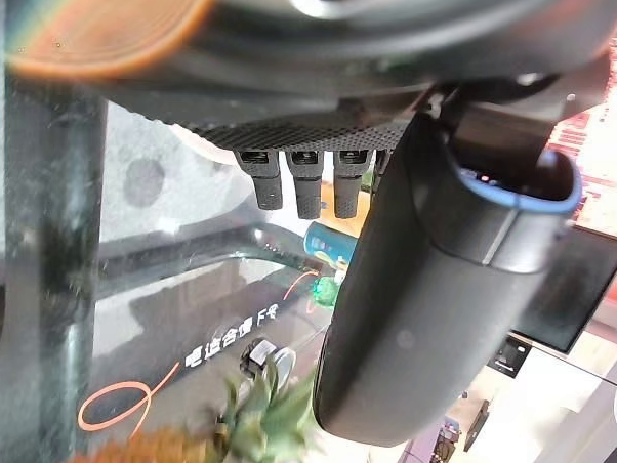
depth of the point at (x=190, y=363) relative to the point at (x=247, y=96), how much more
Use inches. Reply in plain English.
Answer:
by 13.7 inches
I'd like the distance from the camera to the point at (x=331, y=43). Use inches. Reply in plain English.
Answer:
The camera is 1.9 inches from the point at (x=331, y=43).
Now find how far the point at (x=210, y=321) is from the point at (x=521, y=179). Use inches. Reply in plain English.
Answer:
approx 16.2 inches
Say which is nearer to the lens: the point at (x=210, y=321) or the point at (x=567, y=85). Reply in plain English.
Answer:
The nearer one is the point at (x=567, y=85).
How much is the distance from the point at (x=247, y=96) to the point at (x=190, y=363), in inches? Reply in plain English.
Answer:
Around 16.7 inches.
